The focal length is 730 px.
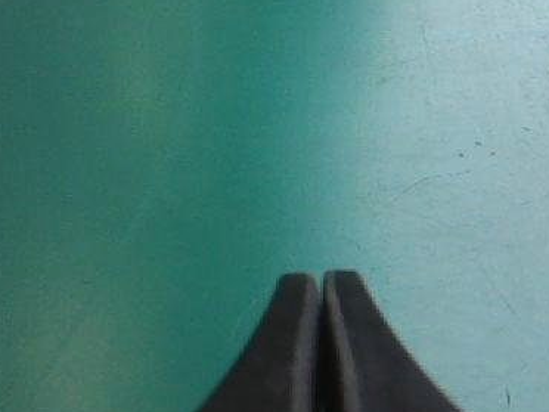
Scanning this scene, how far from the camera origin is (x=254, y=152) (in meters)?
0.40

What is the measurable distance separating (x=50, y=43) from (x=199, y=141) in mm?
159

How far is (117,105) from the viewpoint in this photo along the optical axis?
1.452 ft

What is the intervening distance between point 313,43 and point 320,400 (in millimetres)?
393

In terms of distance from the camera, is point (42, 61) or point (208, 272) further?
point (42, 61)

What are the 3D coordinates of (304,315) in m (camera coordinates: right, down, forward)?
(0.004, 0.015, 0.102)

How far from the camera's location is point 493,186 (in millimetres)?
364

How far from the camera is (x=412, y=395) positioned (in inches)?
3.23

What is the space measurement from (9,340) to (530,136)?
0.28 metres

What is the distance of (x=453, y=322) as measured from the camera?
1.022 ft

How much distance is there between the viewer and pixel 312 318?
0.330 ft

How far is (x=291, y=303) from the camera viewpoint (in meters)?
0.10

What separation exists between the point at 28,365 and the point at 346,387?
265mm

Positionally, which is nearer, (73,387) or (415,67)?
(73,387)

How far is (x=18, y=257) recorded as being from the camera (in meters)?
0.36

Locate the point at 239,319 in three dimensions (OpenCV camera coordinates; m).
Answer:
(-0.015, 0.049, 0.325)

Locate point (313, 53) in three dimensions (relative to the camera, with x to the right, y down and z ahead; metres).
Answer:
(0.025, -0.098, 0.462)

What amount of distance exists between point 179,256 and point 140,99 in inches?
5.15

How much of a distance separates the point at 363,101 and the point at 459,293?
145 millimetres

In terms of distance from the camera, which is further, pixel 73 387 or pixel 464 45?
pixel 464 45

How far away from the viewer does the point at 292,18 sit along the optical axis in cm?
49.4
